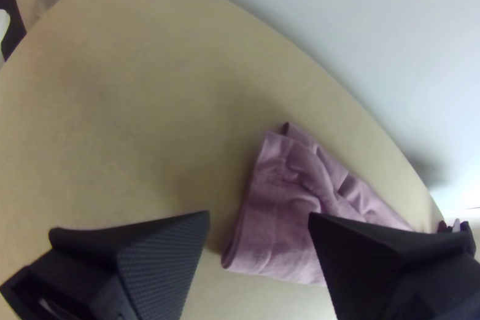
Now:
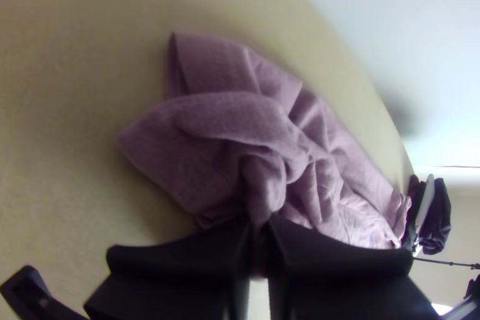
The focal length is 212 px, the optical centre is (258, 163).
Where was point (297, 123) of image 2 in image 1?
[343, 197]
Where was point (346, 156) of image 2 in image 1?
[376, 215]
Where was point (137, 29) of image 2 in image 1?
[257, 144]
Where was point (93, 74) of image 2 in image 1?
[237, 173]
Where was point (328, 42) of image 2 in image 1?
[365, 128]
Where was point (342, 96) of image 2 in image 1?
[375, 170]
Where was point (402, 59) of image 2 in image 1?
[426, 122]
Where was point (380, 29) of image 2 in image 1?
[407, 99]
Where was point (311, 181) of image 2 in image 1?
hidden
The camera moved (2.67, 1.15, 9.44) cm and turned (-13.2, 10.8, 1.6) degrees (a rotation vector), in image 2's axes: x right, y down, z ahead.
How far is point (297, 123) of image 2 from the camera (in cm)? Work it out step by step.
Same point in image 1: (343, 197)
Lens distortion: too large to triangulate
Depth ≈ 13.9 cm
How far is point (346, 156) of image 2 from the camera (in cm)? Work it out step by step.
Same point in image 1: (376, 215)
Lens distortion: too large to triangulate
Depth ≈ 20.3 cm
